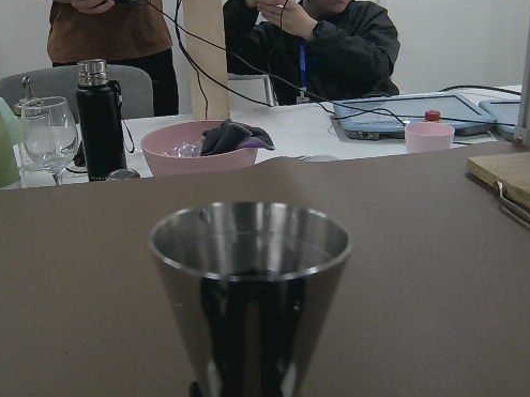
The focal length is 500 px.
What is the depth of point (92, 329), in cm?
37.3
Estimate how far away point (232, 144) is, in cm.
75.4
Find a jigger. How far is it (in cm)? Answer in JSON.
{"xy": [248, 269], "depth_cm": 14.1}
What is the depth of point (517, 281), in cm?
38.8
